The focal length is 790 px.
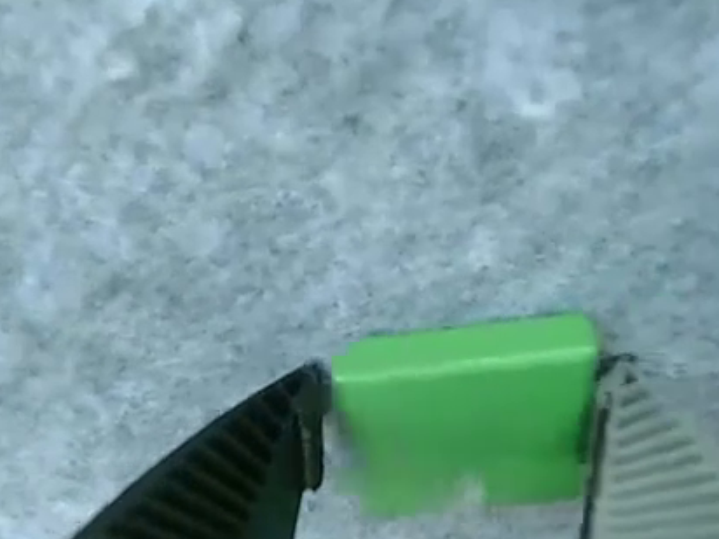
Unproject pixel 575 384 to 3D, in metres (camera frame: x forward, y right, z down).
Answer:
(0.105, 0.029, 0.015)

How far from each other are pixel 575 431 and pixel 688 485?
0.073 ft

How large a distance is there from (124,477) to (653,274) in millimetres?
88

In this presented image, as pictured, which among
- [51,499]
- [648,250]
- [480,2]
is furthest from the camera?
[51,499]

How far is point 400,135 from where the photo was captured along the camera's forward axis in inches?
3.47

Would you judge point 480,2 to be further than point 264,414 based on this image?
No

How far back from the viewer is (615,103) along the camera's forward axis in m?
0.086

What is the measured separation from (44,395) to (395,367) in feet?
0.175

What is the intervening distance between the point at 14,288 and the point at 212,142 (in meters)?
0.037

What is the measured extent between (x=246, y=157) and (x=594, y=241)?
44 millimetres

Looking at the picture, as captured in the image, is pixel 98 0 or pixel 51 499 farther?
pixel 51 499

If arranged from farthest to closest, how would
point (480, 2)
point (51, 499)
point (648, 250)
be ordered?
point (51, 499) > point (648, 250) > point (480, 2)

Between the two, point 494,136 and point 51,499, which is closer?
point 494,136

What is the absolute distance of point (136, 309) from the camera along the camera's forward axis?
10.6 cm

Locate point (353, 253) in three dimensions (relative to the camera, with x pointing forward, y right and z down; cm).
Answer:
(9.9, -0.1, -0.2)

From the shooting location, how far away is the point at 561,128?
8.8cm

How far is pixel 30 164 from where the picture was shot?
0.092 meters

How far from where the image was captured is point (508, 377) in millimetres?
105

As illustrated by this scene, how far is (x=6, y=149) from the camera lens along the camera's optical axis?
0.297 ft

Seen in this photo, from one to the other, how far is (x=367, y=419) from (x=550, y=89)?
0.052m

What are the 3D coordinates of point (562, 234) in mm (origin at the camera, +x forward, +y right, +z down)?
(97, 25, -4)

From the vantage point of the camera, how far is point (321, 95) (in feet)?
0.278

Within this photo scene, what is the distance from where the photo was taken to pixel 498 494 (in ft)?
0.405
